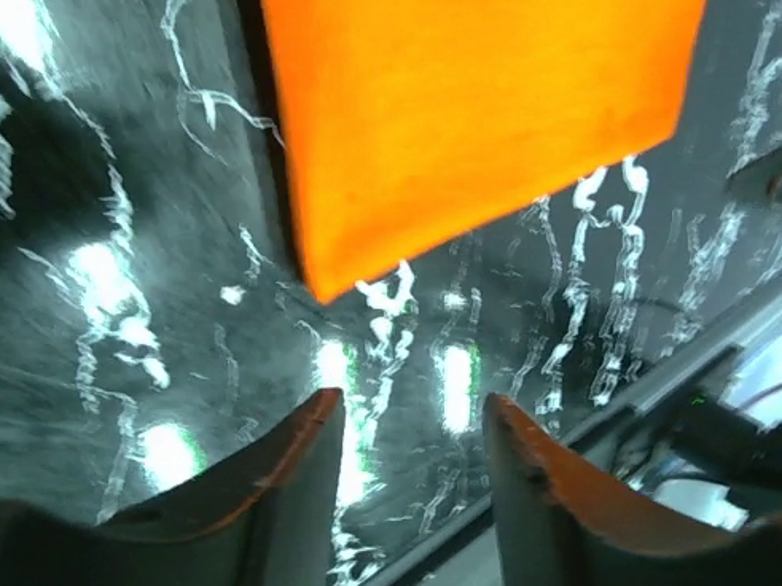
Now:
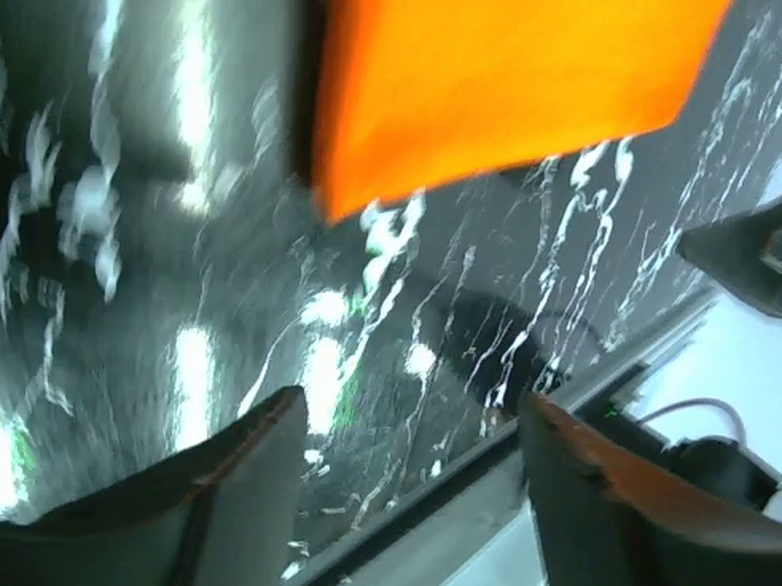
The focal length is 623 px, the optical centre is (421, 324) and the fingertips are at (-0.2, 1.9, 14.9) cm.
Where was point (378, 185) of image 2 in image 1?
[353, 274]
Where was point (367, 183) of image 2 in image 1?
[342, 276]
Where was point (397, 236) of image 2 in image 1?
[394, 298]
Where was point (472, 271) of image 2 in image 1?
[482, 307]
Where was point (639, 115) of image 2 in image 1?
[625, 140]
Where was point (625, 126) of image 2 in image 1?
[613, 153]
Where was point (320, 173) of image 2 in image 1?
[303, 273]
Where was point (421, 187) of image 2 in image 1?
[400, 261]
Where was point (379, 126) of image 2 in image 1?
[336, 236]
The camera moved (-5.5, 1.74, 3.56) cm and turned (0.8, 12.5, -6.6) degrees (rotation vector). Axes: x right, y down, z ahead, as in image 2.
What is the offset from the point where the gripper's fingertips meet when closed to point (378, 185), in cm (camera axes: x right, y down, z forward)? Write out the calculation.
Same point in image 1: (353, 274)
Lens distortion: small
Corrected for the turn = (353, 274) rotated by (-0.8, -12.5, 6.6) degrees = (216, 265)
Shift in x = 216 - 378 = -162 px
Pixels from centre = 216 - 421 = -205 px
Depth = (focal length * move right - pixels from centre * move ahead) / shift = (623 * (-5.5) - (-205) * 3.56) / (-162) = (-3426.5 - (-729.8)) / (-162) = -2696.7 / (-162) = 16.6 cm
Right of the camera = (x - centre x) * depth / focal length = (378 - 421) * 16.6 / 623 = -1.1 cm
Down from the camera = (y - centre y) * depth / focal length = (185 - 324) * 16.6 / 623 = -3.7 cm
From the fingertips = (right, down, depth) - fingertips = (-1.1, -3.7, 16.6) - (-0.2, 1.9, 14.9) = (-0.9, -5.6, 1.7) cm
Between the fingers? no
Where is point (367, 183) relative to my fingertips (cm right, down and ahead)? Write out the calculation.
Same point in image 1: (342, 276)
Lens distortion: small
Corrected for the turn = (342, 276) rotated by (-0.8, -12.5, 6.6) degrees = (204, 265)
Shift in x = 204 - 367 = -163 px
Pixels from centre = 204 - 421 = -217 px
Depth = (focal length * move right - pixels from centre * move ahead) / shift = (623 * (-5.5) - (-217) * 3.56) / (-163) = (-3426.5 - (-772.52)) / (-163) = -2653.98 / (-163) = 16.3 cm
Right of the camera = (x - centre x) * depth / focal length = (367 - 421) * 16.3 / 623 = -1.4 cm
Down from the camera = (y - centre y) * depth / focal length = (183 - 324) * 16.3 / 623 = -3.7 cm
From the fingertips = (right, down, depth) - fingertips = (-1.4, -3.7, 16.3) - (-0.2, 1.9, 14.9) = (-1.2, -5.6, 1.4) cm
Between the fingers? no
